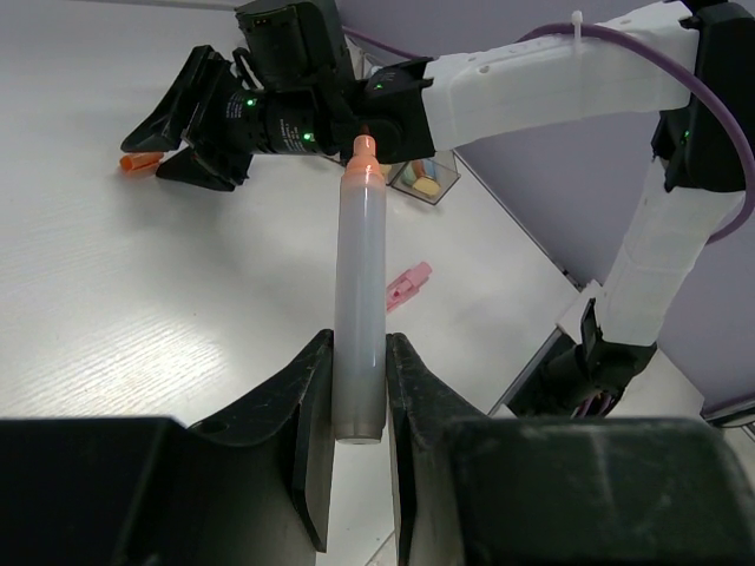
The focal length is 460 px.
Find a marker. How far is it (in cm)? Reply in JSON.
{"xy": [360, 295], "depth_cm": 12.5}
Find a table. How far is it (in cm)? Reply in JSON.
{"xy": [118, 307], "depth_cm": 38.1}
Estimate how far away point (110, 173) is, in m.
0.446
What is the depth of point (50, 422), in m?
0.035
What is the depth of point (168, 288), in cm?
41.2
